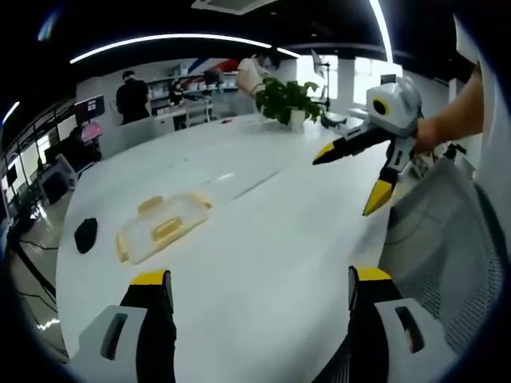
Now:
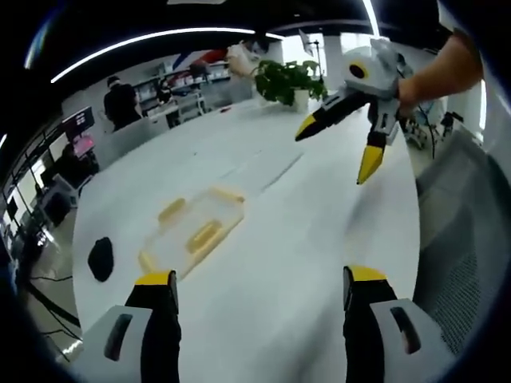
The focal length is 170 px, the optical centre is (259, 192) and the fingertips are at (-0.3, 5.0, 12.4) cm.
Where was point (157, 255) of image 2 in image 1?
[130, 239]
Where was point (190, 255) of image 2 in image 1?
[153, 243]
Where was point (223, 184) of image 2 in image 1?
[199, 190]
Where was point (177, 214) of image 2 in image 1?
[154, 209]
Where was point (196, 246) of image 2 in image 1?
[159, 236]
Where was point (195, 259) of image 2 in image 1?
[157, 247]
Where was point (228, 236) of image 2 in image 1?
[189, 234]
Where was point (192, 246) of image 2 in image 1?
[155, 236]
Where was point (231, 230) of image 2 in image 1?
[192, 229]
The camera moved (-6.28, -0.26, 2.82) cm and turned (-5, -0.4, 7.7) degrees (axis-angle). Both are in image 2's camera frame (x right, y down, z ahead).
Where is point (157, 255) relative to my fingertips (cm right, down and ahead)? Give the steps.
Same point in image 1: (130, 239)
Lens distortion: too large to triangulate
Estimated depth ≈ 22.1 cm
Right of the camera ≈ -16.2 cm
Down from the camera ≈ 10.0 cm
From the fingertips = (right, down, depth) - fingertips = (-16.2, 10.0, 22.1) - (-0.3, 5.0, 12.4) = (-15.9, 5.0, 9.7) cm
Is that point where the fingertips would close? no
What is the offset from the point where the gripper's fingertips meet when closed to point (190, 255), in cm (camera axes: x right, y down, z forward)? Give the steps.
Same point in image 1: (153, 243)
Lens distortion: too large to triangulate
Estimated depth ≈ 20.0 cm
Right of the camera ≈ -9.2 cm
Down from the camera ≈ 8.4 cm
From the fingertips = (right, down, depth) - fingertips = (-9.2, 8.4, 20.0) - (-0.3, 5.0, 12.4) = (-8.9, 3.4, 7.6) cm
Is that point where the fingertips would close? no
